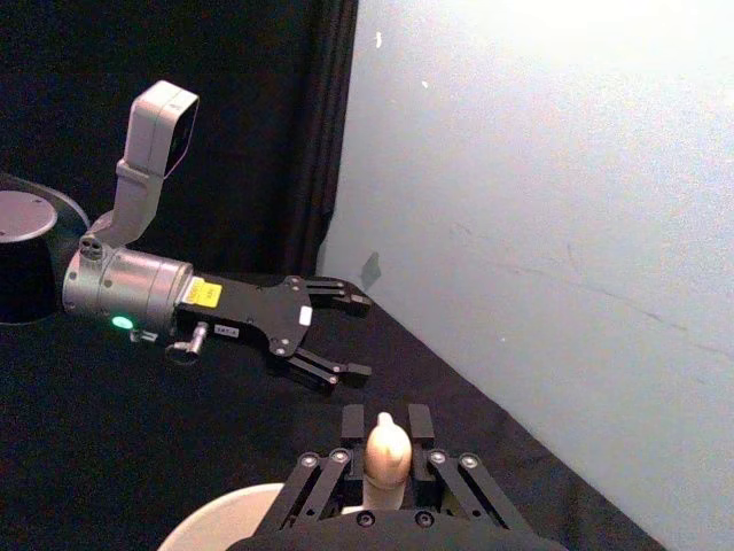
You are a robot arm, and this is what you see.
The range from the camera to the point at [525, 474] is 429 millimeters.
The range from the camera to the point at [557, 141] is 490 millimeters.
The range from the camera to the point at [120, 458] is 354 millimeters.
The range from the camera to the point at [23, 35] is 679 millimeters.
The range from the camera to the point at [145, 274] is 322 millimeters.
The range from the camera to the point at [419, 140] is 718 millimeters.
